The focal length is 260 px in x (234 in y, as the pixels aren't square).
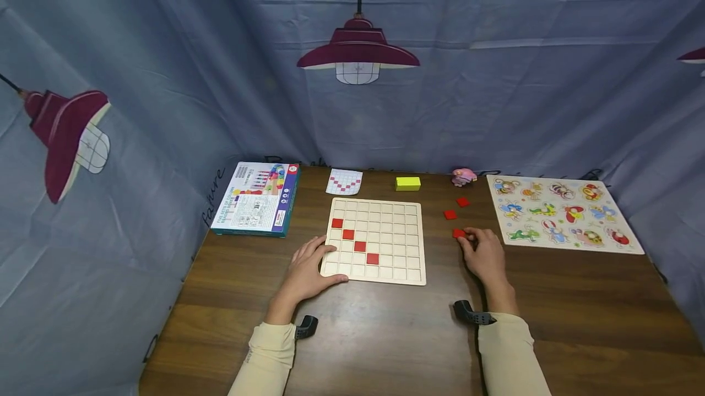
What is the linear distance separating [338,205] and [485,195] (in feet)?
1.263

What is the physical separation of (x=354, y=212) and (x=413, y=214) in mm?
146

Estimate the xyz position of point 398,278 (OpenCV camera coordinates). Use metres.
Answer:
(0.111, 0.189, 0.550)

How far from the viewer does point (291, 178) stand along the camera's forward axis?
0.679m

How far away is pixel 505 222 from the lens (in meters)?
0.625

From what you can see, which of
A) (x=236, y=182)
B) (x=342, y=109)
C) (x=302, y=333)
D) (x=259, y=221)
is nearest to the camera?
(x=302, y=333)

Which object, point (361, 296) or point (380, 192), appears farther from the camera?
point (380, 192)

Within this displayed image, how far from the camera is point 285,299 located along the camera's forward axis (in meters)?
0.473

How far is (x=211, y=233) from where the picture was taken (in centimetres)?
62.4

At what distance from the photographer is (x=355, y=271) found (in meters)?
0.562

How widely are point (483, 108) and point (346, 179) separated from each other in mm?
365

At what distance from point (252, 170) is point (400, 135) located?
15.51 inches

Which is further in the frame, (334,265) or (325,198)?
(325,198)

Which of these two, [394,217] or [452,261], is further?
[394,217]

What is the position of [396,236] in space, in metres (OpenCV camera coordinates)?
(0.117, 0.099, 0.607)

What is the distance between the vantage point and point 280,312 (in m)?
0.463

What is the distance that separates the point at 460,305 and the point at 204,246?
57.0 cm

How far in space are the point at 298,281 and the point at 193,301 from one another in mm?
234

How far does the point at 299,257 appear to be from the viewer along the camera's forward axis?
551 millimetres

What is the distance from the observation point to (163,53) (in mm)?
429

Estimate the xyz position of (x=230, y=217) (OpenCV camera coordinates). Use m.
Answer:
(-0.272, 0.049, 0.607)

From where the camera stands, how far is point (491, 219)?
0.631m

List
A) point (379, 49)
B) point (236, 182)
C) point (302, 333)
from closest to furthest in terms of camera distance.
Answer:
point (379, 49) → point (302, 333) → point (236, 182)
